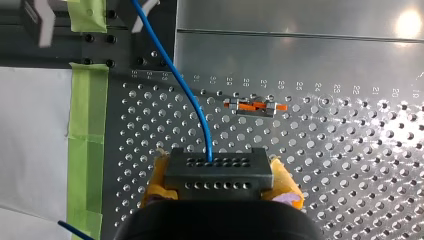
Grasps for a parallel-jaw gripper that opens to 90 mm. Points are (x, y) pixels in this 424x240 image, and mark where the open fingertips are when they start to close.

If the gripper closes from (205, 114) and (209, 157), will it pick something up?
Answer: No

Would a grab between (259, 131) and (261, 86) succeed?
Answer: Yes

